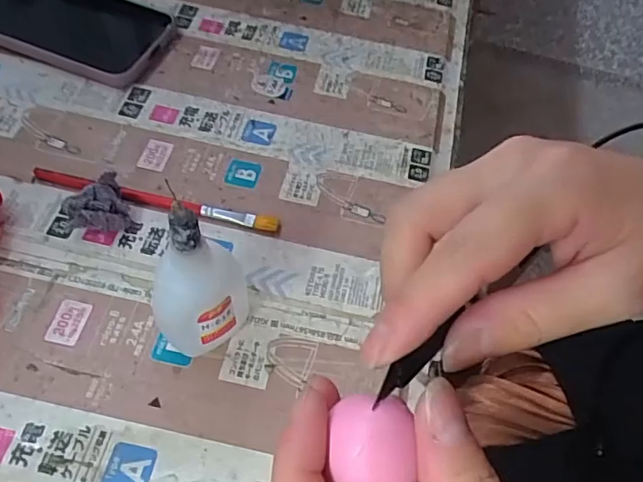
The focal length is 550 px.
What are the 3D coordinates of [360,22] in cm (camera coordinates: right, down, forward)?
(3.1, -17.5, 43.7)

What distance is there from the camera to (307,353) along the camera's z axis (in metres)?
0.277

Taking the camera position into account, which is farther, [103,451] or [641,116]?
[641,116]

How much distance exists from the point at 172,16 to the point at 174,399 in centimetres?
29.5

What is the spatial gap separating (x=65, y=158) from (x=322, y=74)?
183 mm

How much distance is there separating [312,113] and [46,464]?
10.01 inches

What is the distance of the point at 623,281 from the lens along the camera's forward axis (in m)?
0.152

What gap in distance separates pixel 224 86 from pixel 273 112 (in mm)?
43

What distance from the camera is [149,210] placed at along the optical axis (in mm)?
317

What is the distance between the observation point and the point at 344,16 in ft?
1.442

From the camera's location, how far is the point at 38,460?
0.241 metres

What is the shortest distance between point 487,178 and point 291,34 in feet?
1.000

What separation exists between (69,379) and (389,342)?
185 millimetres

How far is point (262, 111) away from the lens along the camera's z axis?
0.370 m

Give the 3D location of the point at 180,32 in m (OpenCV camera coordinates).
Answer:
(-0.106, -0.158, 0.414)

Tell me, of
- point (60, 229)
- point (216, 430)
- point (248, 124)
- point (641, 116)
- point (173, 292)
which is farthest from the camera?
point (641, 116)

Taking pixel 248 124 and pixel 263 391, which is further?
pixel 248 124

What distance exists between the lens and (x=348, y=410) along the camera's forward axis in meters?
0.147

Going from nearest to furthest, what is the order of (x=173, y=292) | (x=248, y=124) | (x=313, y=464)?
(x=313, y=464)
(x=173, y=292)
(x=248, y=124)

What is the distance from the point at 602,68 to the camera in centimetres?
168.8

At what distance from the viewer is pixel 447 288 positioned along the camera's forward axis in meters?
0.143

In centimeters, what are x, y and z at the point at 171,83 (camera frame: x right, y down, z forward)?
(-10.4, -11.0, 38.2)

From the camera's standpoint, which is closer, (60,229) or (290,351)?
(290,351)
